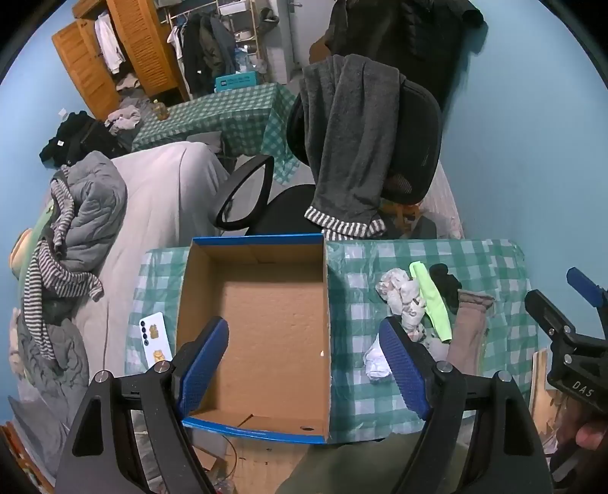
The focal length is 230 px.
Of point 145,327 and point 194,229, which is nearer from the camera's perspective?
point 145,327

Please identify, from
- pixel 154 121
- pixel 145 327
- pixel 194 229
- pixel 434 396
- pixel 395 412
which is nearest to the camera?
pixel 434 396

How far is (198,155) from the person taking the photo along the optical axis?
1039mm

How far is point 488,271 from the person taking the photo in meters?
0.411

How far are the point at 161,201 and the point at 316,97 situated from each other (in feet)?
2.542

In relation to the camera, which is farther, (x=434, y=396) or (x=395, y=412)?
(x=395, y=412)

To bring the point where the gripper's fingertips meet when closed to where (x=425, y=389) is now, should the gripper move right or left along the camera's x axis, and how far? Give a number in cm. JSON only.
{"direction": "right", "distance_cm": 4.4}

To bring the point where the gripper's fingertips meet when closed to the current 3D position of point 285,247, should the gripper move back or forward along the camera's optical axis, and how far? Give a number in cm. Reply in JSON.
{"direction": "forward", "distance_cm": 25.6}

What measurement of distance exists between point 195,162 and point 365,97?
88.3cm

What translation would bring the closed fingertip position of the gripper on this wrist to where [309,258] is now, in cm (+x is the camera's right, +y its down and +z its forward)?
(1.2, -3.1, 29.4)

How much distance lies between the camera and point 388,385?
13.80 inches

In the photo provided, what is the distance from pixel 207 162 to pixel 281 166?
0.550 meters

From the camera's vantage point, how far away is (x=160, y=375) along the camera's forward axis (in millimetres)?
67

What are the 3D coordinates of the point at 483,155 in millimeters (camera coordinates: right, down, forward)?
(627, -351, 572)

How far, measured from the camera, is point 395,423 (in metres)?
0.317

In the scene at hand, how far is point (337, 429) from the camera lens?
0.324m

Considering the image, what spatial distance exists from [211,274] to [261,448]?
1.019m

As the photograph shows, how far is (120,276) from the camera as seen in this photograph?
747 mm

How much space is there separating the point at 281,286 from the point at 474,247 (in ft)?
1.468

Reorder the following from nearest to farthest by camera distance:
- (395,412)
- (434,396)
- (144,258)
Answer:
(434,396)
(395,412)
(144,258)

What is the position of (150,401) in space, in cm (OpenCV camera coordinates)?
(-5.1, 4.9, 5.4)

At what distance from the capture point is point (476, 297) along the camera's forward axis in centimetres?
31.0

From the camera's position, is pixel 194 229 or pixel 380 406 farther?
pixel 194 229

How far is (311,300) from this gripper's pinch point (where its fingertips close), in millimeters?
295

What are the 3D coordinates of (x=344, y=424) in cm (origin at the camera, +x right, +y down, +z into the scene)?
(7.4, 29.6, 32.7)

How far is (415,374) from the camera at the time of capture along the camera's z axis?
0.240 feet

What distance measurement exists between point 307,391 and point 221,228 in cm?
49.2
